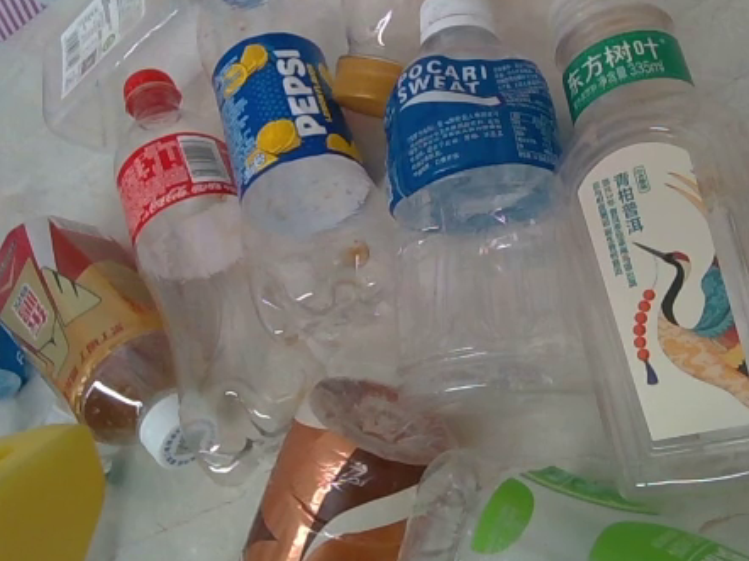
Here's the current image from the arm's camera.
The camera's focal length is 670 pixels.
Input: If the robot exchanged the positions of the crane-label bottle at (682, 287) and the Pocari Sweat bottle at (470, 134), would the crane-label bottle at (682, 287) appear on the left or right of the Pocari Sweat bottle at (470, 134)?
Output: Left
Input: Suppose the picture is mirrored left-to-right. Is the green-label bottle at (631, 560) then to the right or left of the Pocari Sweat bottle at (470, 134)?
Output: Left
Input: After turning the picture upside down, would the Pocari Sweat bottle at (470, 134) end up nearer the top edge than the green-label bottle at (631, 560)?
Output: No
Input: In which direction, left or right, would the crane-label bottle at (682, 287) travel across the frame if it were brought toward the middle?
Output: Left
